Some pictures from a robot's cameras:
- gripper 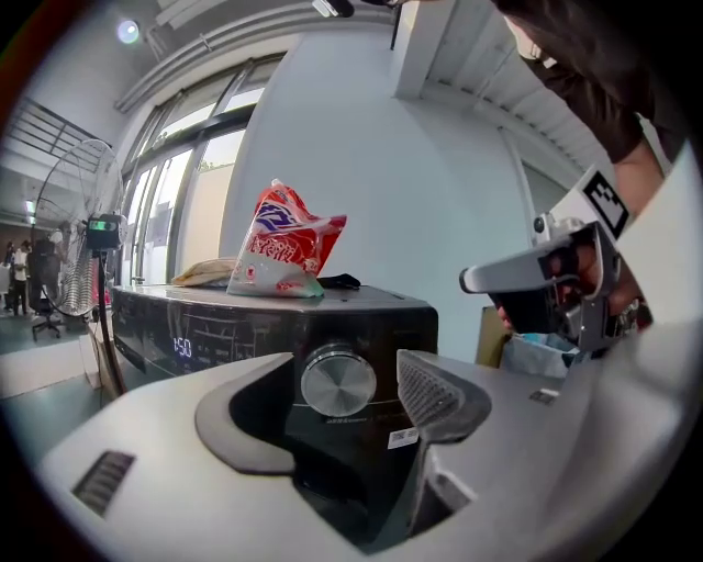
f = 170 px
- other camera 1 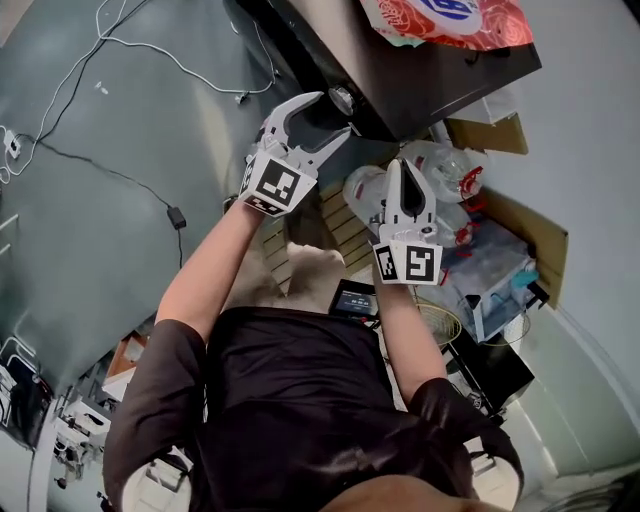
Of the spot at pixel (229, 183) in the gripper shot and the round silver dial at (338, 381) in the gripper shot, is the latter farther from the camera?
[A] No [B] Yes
A

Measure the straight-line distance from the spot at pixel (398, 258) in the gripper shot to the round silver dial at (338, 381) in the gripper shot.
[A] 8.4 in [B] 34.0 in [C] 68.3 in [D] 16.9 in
B

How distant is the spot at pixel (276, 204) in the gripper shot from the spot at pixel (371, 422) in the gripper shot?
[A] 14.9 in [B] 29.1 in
A

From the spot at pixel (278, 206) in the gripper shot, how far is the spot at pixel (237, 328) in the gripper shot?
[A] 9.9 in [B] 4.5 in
A

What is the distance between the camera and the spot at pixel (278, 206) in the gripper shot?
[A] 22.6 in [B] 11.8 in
B

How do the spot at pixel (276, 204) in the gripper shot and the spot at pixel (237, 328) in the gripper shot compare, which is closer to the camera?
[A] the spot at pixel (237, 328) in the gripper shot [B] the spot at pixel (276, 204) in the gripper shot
A

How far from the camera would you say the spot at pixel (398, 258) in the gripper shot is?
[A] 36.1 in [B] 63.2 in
A

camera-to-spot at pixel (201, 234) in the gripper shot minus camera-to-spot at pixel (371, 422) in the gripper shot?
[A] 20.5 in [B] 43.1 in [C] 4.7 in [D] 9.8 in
B

